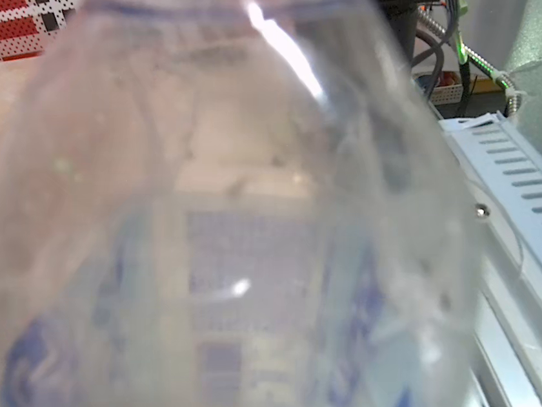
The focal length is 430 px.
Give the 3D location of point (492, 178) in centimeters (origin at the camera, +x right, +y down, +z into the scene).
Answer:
(12.4, -1.2, 26.7)

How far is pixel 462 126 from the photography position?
0.314 meters

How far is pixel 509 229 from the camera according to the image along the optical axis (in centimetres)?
23.3

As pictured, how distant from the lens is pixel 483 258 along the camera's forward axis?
0.222 metres

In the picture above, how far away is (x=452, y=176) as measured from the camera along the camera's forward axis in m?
0.272

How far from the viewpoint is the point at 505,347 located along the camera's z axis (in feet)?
0.606

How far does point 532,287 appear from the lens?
20.5cm

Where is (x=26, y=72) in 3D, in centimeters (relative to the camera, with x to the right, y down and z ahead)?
(-30.6, -15.3, 51.7)

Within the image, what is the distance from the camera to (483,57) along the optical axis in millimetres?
399

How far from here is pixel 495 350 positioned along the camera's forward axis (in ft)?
0.604

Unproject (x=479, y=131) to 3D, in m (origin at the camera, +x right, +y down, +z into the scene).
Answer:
(0.133, -0.043, 0.305)

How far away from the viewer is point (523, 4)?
0.488 m
